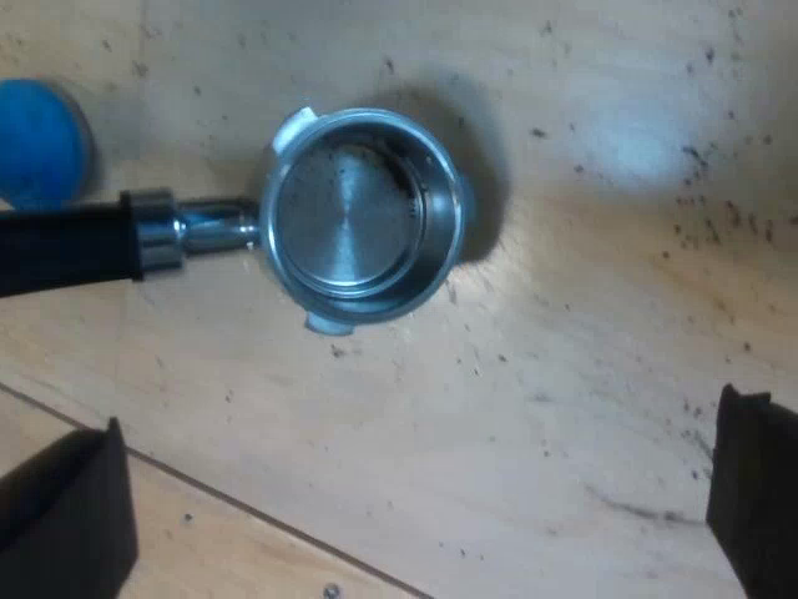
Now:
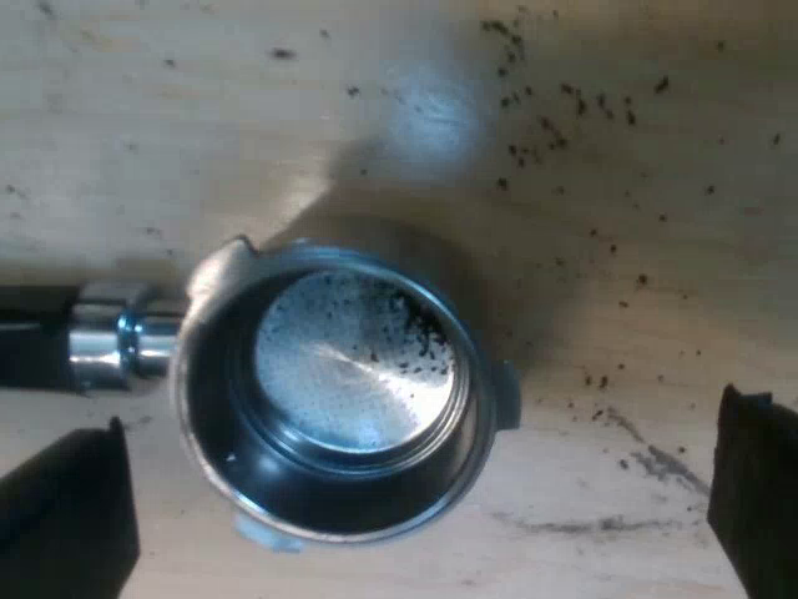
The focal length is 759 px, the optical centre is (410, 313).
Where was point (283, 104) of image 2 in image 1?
[529, 163]
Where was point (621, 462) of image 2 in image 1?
[693, 472]
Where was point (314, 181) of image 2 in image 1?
[533, 219]
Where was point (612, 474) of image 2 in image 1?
[684, 480]
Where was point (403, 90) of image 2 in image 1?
[615, 176]
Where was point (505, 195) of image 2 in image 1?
[665, 263]
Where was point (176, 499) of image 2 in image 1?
[360, 411]
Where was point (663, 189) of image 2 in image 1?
[778, 288]
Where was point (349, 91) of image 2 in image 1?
[577, 167]
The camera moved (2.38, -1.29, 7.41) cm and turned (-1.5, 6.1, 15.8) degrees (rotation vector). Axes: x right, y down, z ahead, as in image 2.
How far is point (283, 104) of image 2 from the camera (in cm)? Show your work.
Same point in image 1: (529, 163)
Lens distortion: small
Corrected for the turn = (529, 163) rotated by (1.5, -6.1, -15.8) degrees = (401, 128)
Shift in x = 401 − 283 = 118 px
Pixels from centre = 401 − 410 = -9 px
Depth = (focal length × move right − pixels from centre × move ahead) ÷ shift = (759 × 2.38 − (-9) × 7.41) ÷ 118 = (1806.42 − (-66.69)) ÷ 118 = 1873.11 ÷ 118 = 15.9 cm
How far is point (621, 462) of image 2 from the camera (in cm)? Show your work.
Same point in image 1: (693, 472)
Lens distortion: small
Corrected for the turn = (693, 472) rotated by (1.5, -6.1, -15.8) degrees = (632, 378)
Shift in y = 378 − 462 = -84 px
Pixels from centre = 378 − 313 = 65 px
Depth = (focal length × move down − pixels from centre × move ahead) ÷ shift = (759 × (-1.29) − 65 × 7.41) ÷ (-84) = (-979.11 − 481.65) ÷ (-84) = -1460.76 ÷ (-84) = 17.4 cm
